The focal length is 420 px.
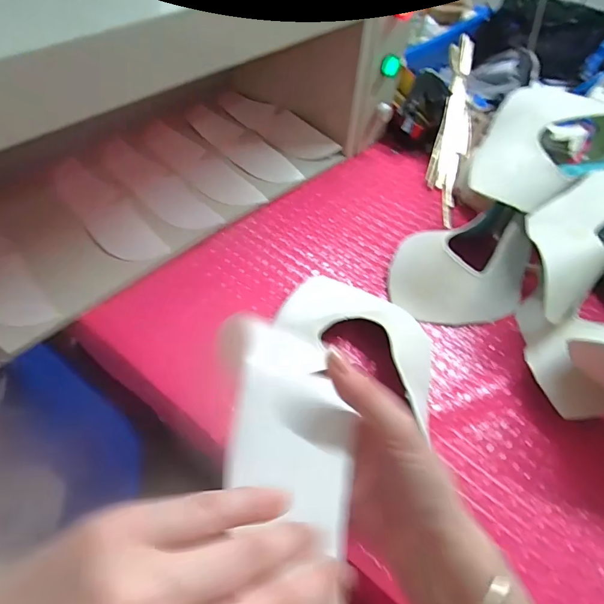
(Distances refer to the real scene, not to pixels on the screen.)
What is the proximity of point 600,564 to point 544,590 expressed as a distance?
0.189 ft

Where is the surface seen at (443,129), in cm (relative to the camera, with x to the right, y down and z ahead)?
(23.8, -28.8, 70.2)

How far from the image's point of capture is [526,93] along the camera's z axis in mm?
575

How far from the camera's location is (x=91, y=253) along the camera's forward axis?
0.54 meters

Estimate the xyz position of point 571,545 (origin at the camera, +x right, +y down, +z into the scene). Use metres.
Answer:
(0.239, 0.216, 0.371)

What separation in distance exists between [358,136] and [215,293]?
0.38m

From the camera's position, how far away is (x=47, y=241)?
1.794ft

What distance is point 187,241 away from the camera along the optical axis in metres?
0.56

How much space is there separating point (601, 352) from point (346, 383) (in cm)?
30.4

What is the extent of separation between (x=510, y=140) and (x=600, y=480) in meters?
0.42

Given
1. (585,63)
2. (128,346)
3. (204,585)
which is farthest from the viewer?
(585,63)

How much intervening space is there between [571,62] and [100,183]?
109.0cm

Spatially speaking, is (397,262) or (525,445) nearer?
(525,445)

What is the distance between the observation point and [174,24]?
660mm

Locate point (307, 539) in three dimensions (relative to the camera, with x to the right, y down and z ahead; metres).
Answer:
(0.002, 0.086, 0.151)

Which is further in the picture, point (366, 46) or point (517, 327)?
point (366, 46)

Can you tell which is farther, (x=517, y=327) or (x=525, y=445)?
(x=517, y=327)

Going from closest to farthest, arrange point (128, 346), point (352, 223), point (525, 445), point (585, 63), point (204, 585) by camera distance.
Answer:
point (204, 585) → point (525, 445) → point (128, 346) → point (352, 223) → point (585, 63)

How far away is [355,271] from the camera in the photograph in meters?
0.56

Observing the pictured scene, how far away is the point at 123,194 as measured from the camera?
0.60 m

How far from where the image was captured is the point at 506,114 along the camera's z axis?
1.891 feet

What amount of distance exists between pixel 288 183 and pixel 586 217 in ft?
1.31

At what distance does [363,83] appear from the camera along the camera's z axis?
61.9 cm
